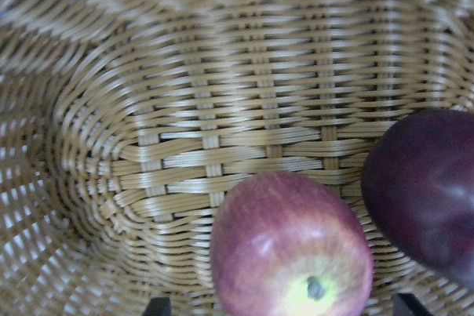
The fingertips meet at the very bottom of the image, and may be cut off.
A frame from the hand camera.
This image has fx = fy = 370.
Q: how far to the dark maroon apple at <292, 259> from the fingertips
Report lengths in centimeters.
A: The dark maroon apple at <292, 259> is 2.5cm away.
